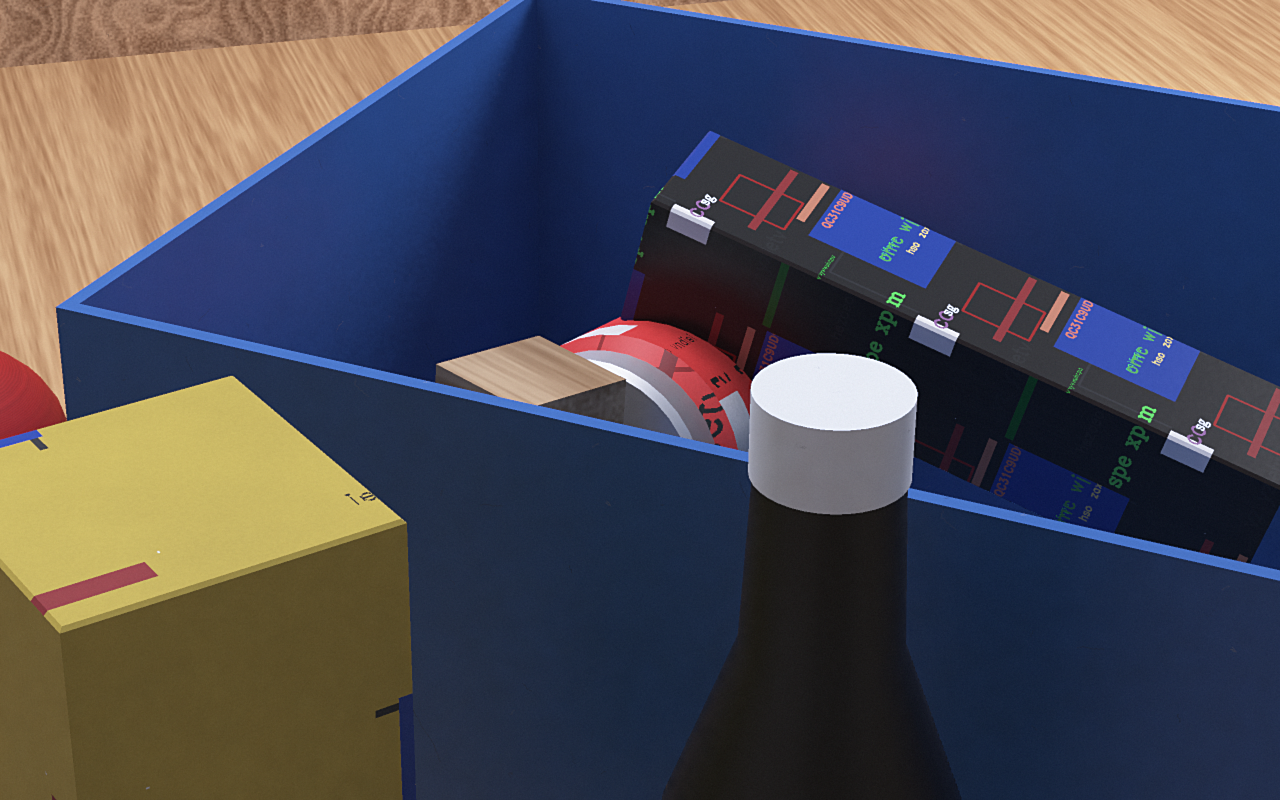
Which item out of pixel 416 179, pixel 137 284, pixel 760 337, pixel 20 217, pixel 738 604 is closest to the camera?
pixel 738 604

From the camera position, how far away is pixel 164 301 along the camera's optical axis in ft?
2.281

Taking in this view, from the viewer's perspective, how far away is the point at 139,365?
0.654 metres

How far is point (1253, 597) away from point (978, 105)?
0.292 meters

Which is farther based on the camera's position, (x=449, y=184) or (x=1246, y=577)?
(x=449, y=184)

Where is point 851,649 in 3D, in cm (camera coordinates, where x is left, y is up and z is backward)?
(-3.9, -4.6, -49.9)

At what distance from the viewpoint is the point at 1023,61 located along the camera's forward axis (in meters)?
1.292

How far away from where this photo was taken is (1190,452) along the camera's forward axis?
2.283 feet

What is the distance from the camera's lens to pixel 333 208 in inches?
30.24

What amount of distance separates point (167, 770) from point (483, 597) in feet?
0.513

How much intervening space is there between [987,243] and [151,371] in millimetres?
291

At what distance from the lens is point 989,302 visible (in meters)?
0.721

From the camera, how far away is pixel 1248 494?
69.6cm

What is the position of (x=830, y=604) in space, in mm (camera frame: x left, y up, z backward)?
(-35, -37, -494)

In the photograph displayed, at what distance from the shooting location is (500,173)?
0.866 m

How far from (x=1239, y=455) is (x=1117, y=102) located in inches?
5.69

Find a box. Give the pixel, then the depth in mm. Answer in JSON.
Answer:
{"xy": [970, 351], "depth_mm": 707}

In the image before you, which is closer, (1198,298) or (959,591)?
(959,591)
